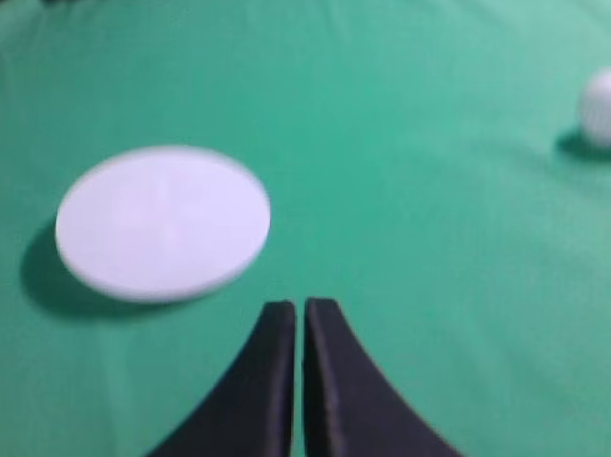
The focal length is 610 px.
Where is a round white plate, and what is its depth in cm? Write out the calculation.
Pixel: (161, 224)
Edge pixels: (56, 224), (269, 224)
Span in pixels = 269 - 56 = 213 px
Actual span: about 11.7 cm
Depth = focal length * actual span / span in pixels = 610 * 11.7 / 213 = 33.5 cm
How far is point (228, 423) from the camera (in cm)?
7.6
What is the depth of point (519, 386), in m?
0.26
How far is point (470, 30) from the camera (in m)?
0.51
